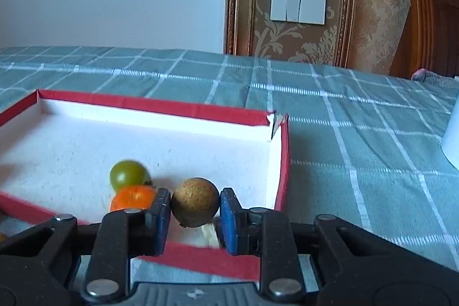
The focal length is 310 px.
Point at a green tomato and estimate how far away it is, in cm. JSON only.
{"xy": [127, 171], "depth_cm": 24.3}
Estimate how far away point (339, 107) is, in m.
0.43
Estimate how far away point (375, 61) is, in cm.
96.4
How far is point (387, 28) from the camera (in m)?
0.91
